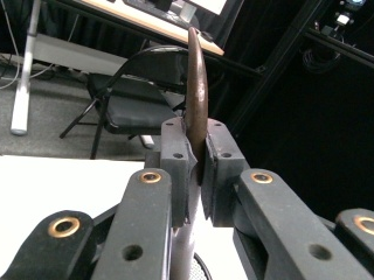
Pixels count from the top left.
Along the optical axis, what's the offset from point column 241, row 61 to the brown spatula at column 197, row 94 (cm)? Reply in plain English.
I'd say -120.4cm.
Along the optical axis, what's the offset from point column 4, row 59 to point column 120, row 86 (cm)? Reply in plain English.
I'd say -38.5cm.
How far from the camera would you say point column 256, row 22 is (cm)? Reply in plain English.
Depth: 120.9cm.
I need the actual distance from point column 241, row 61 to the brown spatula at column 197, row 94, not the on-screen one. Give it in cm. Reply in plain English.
About 129.2cm, straight-line.
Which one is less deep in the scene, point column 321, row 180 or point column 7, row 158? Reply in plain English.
Point column 7, row 158 is the nearer one.
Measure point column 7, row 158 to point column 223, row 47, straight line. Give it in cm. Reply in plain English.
Close to 118.2cm.
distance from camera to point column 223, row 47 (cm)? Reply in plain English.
Around 132.6cm.
